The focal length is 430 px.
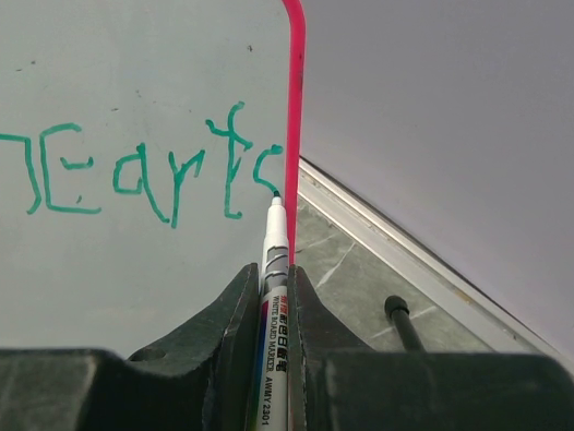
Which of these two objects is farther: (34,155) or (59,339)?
(59,339)

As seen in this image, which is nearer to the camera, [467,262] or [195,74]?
[195,74]

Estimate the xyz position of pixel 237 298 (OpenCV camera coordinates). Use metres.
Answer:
(-0.013, 0.022, 0.114)

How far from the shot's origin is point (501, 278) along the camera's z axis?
37.1 centimetres

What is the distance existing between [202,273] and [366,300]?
209mm

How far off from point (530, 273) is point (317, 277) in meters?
0.176

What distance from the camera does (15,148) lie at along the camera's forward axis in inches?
7.02

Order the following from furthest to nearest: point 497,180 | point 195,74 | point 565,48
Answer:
point 497,180 > point 565,48 > point 195,74

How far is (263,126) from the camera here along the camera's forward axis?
18.0 cm

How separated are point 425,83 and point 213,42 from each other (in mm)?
210

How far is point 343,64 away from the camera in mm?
371

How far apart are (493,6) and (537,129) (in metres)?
0.084

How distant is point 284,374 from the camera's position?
0.359 feet

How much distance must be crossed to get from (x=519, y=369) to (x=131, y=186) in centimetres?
17.8

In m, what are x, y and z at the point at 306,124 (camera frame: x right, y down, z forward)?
(0.020, -0.095, 0.455)

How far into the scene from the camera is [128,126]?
0.578ft

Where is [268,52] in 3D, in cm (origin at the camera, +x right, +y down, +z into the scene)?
(-0.7, -6.3, 16.6)

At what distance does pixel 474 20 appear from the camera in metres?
0.273

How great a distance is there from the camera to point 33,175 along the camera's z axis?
0.601ft

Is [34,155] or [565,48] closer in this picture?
[34,155]

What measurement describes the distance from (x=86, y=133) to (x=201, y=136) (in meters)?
0.047

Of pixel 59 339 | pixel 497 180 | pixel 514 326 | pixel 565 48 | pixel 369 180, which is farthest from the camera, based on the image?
pixel 369 180

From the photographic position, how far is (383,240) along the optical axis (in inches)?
16.52
